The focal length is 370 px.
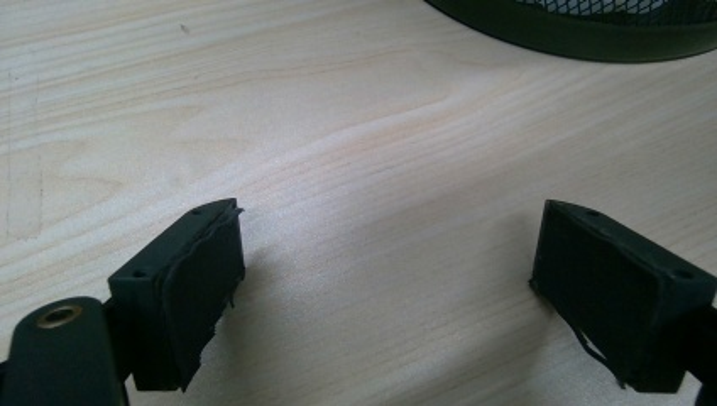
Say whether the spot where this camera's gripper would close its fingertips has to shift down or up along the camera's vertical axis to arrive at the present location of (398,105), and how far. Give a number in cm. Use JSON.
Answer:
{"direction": "up", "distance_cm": 4.5}

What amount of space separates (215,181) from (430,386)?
0.094m

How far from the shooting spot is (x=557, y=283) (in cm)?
8.7

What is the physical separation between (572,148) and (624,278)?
7.9 centimetres

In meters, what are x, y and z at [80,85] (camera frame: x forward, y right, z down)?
(0.150, -0.114, -0.048)

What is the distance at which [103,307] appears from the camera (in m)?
0.061

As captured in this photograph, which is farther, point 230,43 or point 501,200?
point 230,43

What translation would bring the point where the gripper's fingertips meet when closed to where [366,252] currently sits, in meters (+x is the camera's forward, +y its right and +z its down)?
(0.002, -0.007, 0.008)

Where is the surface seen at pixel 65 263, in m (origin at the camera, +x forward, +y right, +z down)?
(0.114, -0.092, 0.019)

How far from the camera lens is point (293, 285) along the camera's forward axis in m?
0.111

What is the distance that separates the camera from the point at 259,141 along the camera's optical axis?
136 millimetres

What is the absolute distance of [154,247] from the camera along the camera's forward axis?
7.0cm

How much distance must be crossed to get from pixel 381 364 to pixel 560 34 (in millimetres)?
141

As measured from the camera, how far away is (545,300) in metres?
0.109

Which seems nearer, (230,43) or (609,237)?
(609,237)

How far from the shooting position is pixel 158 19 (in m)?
0.169

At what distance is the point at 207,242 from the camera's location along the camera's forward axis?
74 mm

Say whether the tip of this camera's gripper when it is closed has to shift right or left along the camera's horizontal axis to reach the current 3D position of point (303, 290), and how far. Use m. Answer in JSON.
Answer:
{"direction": "left", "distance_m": 0.026}

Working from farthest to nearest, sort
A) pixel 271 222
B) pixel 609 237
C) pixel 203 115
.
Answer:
pixel 203 115 > pixel 271 222 > pixel 609 237

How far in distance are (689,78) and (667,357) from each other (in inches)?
5.46

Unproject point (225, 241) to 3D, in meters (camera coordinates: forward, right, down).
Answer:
(0.082, -0.030, 0.008)

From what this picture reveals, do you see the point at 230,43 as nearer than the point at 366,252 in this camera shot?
No

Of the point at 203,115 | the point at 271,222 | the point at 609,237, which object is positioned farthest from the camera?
the point at 203,115

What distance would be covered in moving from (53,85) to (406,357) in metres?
0.173

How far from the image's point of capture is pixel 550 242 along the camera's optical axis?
0.089 metres

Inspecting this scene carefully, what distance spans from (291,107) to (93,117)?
77mm

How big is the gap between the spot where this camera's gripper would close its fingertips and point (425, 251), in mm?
14
